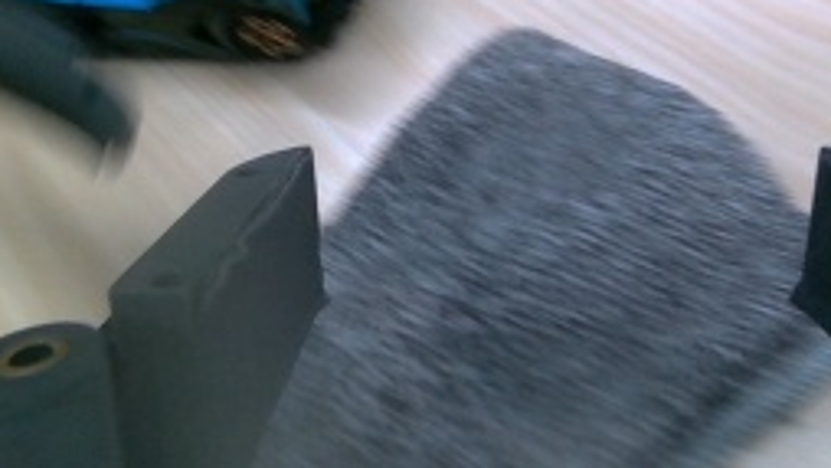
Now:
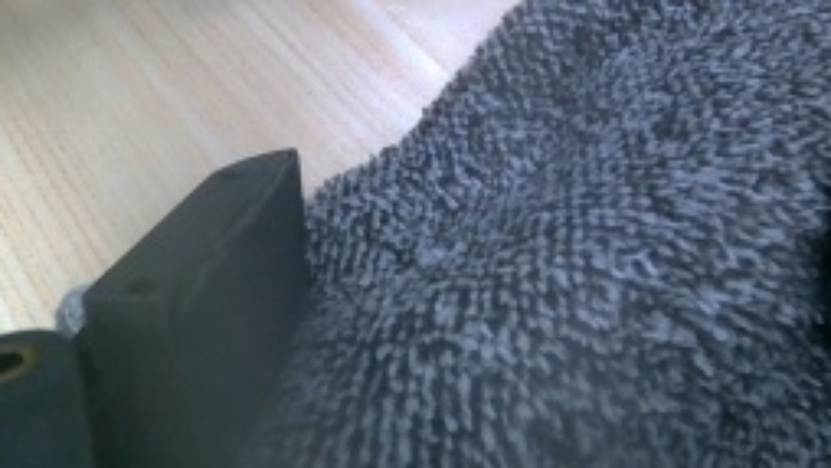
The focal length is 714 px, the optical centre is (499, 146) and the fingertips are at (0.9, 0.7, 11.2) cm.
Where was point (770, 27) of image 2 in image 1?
[581, 121]
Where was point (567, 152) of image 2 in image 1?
[438, 219]
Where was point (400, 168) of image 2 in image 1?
[330, 238]
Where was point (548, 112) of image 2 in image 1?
[429, 192]
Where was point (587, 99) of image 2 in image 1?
[459, 181]
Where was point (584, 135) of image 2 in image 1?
[457, 207]
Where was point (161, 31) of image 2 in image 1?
[158, 145]
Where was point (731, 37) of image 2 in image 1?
[555, 130]
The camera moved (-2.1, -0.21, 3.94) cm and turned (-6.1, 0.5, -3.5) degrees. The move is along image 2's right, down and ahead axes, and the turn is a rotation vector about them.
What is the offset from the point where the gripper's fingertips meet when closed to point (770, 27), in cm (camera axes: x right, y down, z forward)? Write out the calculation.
Same point in image 1: (581, 121)
Lens distortion: small
With the camera's turn undone = (581, 121) rotated by (6.1, -0.5, 3.5) degrees = (579, 49)
Disparity in x = 579 - 770 = -191 px
Pixels from centre = 579 - 499 = 80 px
Depth = (focal length · move right - pixels from centre · move ahead) / disparity = (714 · (-2.1) - 80 · 3.94) / (-191) = (-1499.4 - 315.2) / (-191) = -1814.6 / (-191) = 9.5 cm
Right of the camera = (x - centre x) · depth / focal length = (770 - 499) · 9.5 / 714 = 3.6 cm
Down from the camera = (y - centre y) · depth / focal length = (27 - 146) · 9.5 / 714 = -1.6 cm
Offset = (right, down, depth) - fingertips = (3.6, -1.6, 9.5) - (0.9, 0.7, 11.2) = (2.7, -2.3, -1.7) cm
If I closed now, would that point be between the fingertips? no
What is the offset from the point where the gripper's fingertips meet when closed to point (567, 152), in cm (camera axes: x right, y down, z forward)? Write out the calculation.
Same point in image 1: (438, 219)
Lens distortion: small
With the camera's turn undone = (438, 219) rotated by (6.1, -0.5, 3.5) degrees = (430, 139)
Disparity in x = 430 - 567 = -137 px
Pixels from centre = 430 - 499 = -69 px
Depth = (focal length · move right - pixels from centre · move ahead) / disparity = (714 · (-2.1) - (-69) · 3.94) / (-137) = (-1499.4 - (-271.86)) / (-137) = -1227.54 / (-137) = 9.0 cm
Right of the camera = (x - centre x) · depth / focal length = (567 - 499) · 9.0 / 714 = 0.9 cm
Down from the camera = (y - centre y) · depth / focal length = (152 - 146) · 9.0 / 714 = 0.1 cm
Offset = (right, down, depth) - fingertips = (0.9, 0.1, 9.0) - (0.9, 0.7, 11.2) = (0.0, -0.6, -2.2) cm
If I closed now, would that point be between the fingertips? maybe
